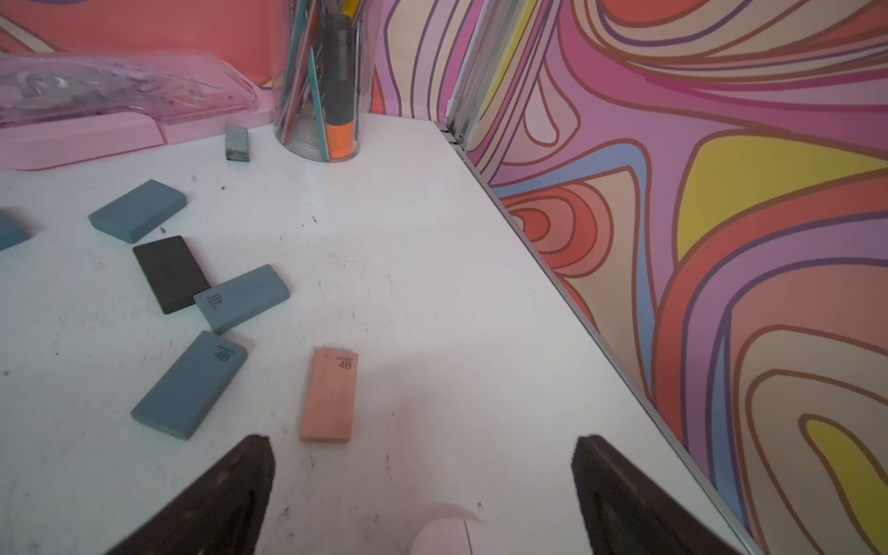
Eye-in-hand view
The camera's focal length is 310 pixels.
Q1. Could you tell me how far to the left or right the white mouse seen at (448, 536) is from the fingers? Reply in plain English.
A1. Should be 0.8 centimetres right.

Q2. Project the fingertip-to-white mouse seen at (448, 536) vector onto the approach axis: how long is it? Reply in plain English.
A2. The white mouse seen at (448, 536) is 2.2 centimetres ahead.

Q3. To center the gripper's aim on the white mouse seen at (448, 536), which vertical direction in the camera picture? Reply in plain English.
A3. It has to go down to point at the white mouse seen at (448, 536).

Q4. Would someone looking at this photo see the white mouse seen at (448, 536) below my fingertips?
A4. Yes.

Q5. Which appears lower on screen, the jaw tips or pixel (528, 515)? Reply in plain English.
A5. In the photo, pixel (528, 515) appears lower than the jaw tips.

